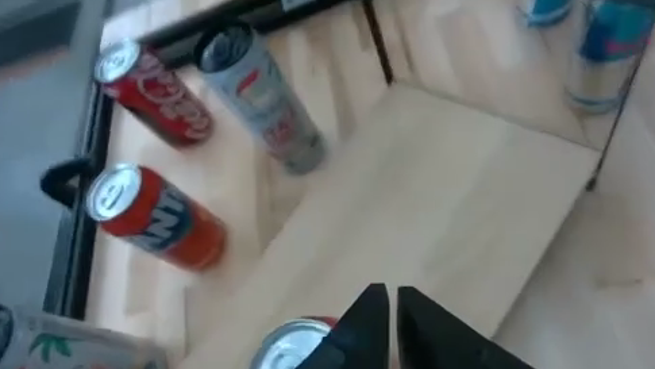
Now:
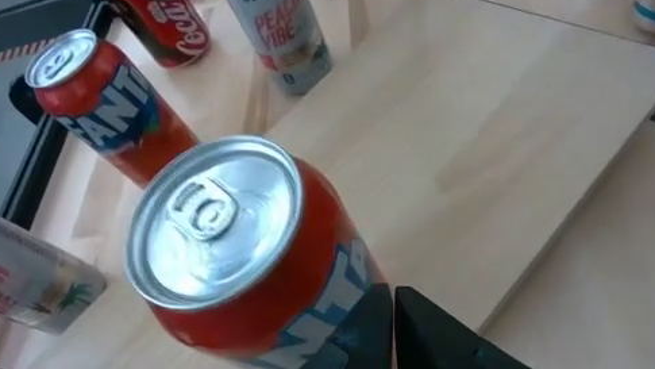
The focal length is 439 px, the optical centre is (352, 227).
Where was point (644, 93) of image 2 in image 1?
[571, 186]
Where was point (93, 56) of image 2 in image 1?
[141, 186]
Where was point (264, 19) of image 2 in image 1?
[269, 130]
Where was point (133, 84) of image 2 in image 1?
[171, 200]
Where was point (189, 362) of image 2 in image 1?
out of view
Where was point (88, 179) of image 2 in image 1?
[128, 259]
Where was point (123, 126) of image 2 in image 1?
[168, 233]
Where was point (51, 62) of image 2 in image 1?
[105, 194]
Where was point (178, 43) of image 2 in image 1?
[187, 132]
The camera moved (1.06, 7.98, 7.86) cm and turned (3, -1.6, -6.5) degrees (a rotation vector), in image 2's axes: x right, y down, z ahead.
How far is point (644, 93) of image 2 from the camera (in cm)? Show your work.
Match in image 1: (571, 186)
Lens distortion: small
With the camera's turn undone = (571, 186) rotated by (-3, 1.6, 6.5) degrees = (588, 235)
Disparity in y = 235 - 93 = 142 px
Pixels from centre = 235 - 227 = 8 px
Depth = (focal length * move down - pixels from centre * move ahead) / disparity = (439 * 7.98 - 8 * 7.86) / 142 = (3503.22 - 62.88) / 142 = 3440.34 / 142 = 24.2 cm
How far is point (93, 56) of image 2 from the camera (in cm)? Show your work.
Match in image 1: (141, 186)
Lens distortion: small
With the camera's turn undone = (141, 186) rotated by (-3, 1.6, 6.5) degrees = (161, 187)
Disparity in y = 187 - 56 = 131 px
Pixels from centre = 187 - 227 = -40 px
Depth = (focal length * move down - pixels from centre * move ahead) / disparity = (439 * 7.98 - (-40) * 7.86) / 131 = (3503.22 - (-314.4)) / 131 = 3817.62 / 131 = 29.1 cm
